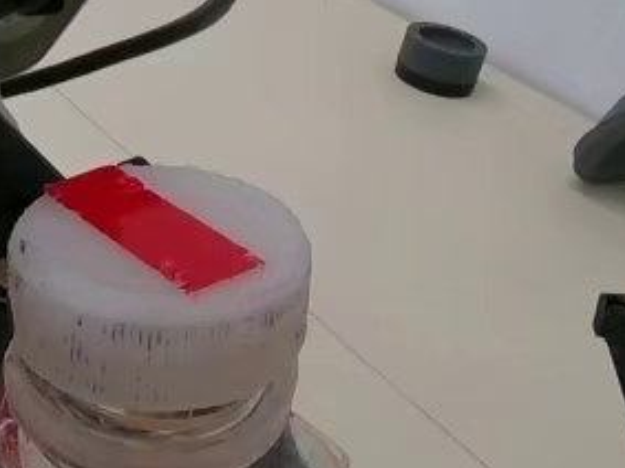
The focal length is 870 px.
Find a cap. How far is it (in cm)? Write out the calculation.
Position in the image: (124, 332)
Edge pixels: (9, 288), (308, 288)
Size in pixels = 308 − 9 = 299 px
Physical size ≈ 3.8 cm
Distance from the camera = focal length × physical size / size in pixels = 870 × 3.8 / 299 = 11.1 cm
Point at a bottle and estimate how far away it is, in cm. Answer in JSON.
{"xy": [149, 440], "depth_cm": 11.0}
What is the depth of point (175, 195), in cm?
12.7
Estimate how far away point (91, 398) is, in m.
0.106
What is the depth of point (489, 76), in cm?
68.5
